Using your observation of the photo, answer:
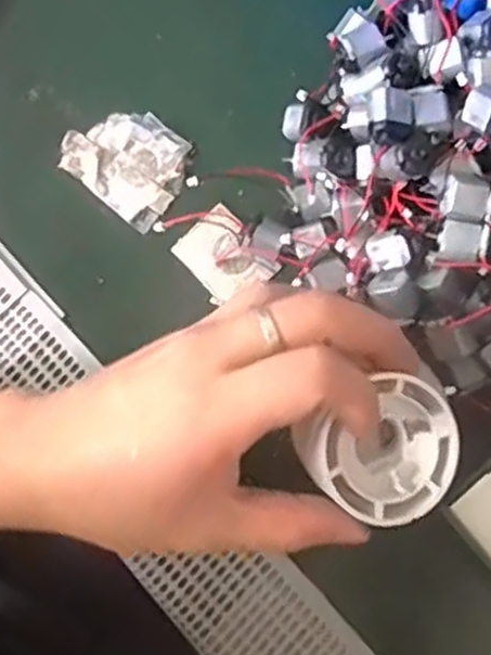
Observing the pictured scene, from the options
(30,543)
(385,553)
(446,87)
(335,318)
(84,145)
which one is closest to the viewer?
(335,318)

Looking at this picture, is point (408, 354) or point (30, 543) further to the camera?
point (30, 543)

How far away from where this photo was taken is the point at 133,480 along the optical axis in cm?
26.5

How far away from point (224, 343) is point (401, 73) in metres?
0.154

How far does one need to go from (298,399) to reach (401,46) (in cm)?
19.4

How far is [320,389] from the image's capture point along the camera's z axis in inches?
9.80

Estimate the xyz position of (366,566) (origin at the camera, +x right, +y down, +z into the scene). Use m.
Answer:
(0.071, 0.136, 0.464)

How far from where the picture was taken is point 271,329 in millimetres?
267

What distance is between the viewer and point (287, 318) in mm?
268

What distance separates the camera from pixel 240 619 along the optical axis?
37.8cm

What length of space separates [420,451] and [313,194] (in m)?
0.137

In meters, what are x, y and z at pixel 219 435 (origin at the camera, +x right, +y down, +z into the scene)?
(-0.008, 0.034, 0.252)

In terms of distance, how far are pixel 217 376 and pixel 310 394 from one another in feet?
0.104

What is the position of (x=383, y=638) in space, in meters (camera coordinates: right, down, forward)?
(0.077, 0.168, 0.448)

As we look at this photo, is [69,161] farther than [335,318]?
Yes

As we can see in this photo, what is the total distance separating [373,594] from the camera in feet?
1.504

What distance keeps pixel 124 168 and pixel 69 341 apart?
9.3 cm

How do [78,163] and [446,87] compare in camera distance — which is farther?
[78,163]

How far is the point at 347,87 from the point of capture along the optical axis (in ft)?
1.165

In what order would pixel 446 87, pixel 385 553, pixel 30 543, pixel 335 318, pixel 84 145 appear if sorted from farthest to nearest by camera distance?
1. pixel 30 543
2. pixel 385 553
3. pixel 84 145
4. pixel 446 87
5. pixel 335 318

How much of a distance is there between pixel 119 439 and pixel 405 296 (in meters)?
0.140

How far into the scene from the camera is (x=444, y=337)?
1.063ft

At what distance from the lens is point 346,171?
35.2 centimetres
